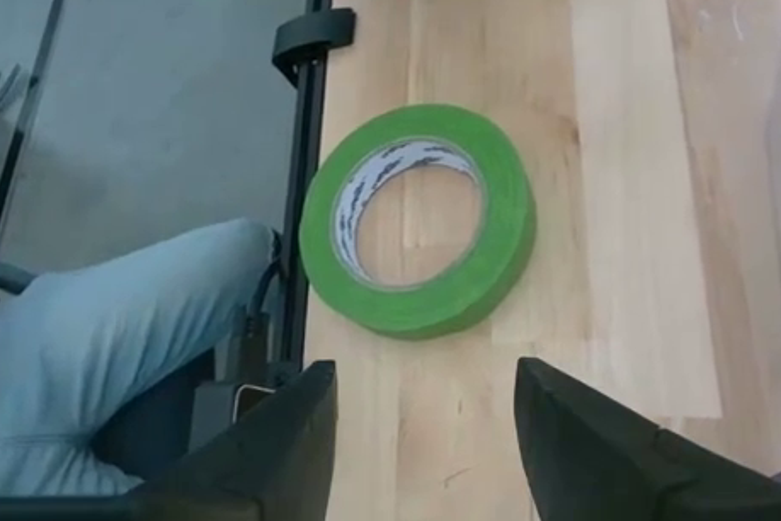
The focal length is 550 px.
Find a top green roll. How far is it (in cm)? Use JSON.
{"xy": [434, 133], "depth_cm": 28.4}
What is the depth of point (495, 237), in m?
0.255
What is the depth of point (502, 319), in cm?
26.5
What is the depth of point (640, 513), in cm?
6.5
